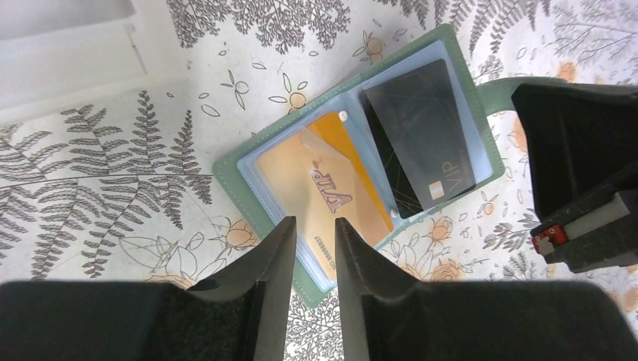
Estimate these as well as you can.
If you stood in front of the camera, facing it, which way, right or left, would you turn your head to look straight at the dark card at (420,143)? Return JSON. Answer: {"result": "left"}
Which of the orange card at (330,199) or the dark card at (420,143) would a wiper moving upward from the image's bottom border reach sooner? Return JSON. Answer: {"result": "the orange card"}
